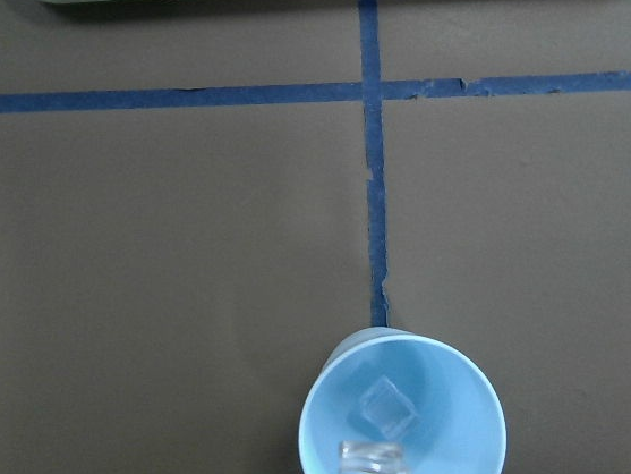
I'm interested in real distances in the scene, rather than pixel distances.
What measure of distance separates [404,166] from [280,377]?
0.129 metres

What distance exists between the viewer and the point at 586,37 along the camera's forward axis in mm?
276

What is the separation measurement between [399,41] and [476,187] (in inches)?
3.45

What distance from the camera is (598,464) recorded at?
27.3 cm

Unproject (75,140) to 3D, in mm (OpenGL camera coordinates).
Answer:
(-126, 51, -278)

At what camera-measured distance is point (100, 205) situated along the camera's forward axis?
0.911 feet

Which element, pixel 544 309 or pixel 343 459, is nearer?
pixel 343 459

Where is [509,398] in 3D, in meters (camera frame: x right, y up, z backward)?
(0.102, -0.085, -0.274)

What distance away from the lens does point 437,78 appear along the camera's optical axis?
277 millimetres

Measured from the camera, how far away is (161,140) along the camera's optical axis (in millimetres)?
278

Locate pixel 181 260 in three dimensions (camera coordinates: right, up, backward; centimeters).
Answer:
(-7.0, -1.2, -27.7)

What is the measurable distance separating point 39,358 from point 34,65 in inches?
6.08

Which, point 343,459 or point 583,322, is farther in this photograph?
point 583,322

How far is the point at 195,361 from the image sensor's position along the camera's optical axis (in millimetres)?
276

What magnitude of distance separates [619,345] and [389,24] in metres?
0.209

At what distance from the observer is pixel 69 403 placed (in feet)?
0.907

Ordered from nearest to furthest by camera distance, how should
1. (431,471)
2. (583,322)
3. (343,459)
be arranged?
1. (343,459)
2. (431,471)
3. (583,322)

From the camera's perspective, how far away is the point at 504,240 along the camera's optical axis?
0.275 m

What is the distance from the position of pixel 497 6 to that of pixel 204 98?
163 millimetres

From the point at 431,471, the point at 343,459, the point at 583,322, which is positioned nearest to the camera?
the point at 343,459

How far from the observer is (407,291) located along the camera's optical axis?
0.275 meters

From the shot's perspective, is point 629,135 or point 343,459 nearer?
point 343,459

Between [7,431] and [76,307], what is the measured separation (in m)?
0.074
